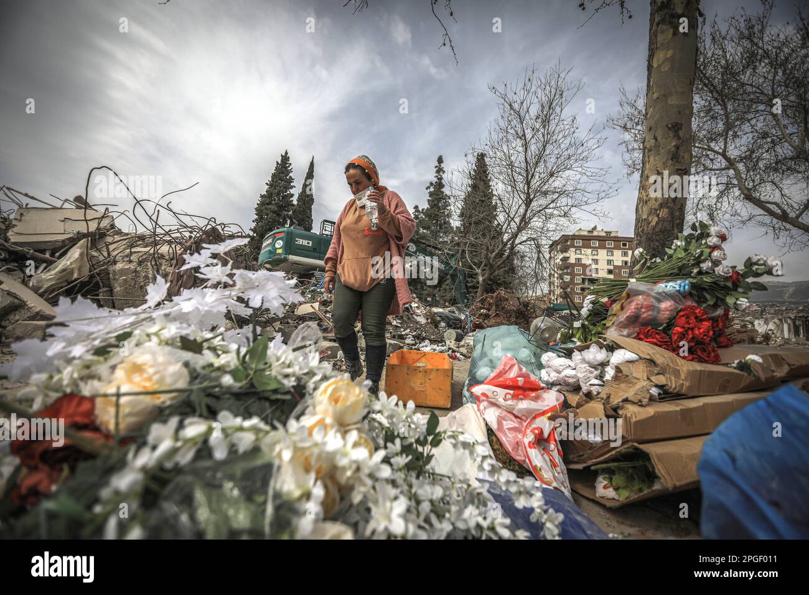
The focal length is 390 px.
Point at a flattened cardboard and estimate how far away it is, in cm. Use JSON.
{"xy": [658, 422], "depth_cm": 98.4}
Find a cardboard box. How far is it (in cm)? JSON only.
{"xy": [696, 372], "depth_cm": 106.3}
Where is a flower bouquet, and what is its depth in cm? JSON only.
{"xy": [677, 297], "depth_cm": 129.4}
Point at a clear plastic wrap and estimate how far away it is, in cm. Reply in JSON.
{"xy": [646, 309], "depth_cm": 130.1}
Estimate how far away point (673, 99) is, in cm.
162.0
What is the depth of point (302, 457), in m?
0.40
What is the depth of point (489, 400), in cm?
110.7
